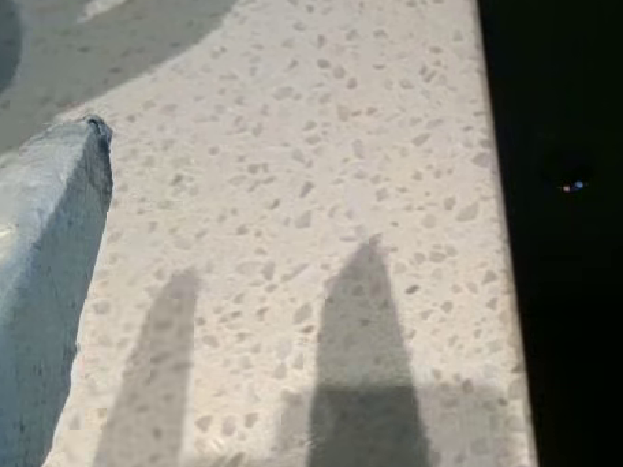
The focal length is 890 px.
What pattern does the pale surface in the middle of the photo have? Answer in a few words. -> Small grey-brown speckles
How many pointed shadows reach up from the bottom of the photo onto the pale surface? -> There are two pointed shadows.
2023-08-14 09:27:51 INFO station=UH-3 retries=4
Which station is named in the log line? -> The station is UH-3.
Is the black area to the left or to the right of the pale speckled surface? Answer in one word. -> Right
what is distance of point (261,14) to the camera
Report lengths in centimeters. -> 25.0
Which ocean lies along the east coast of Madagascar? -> The Indian Ocean lies along the east coast of Madagascar.
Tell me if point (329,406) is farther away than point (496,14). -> No
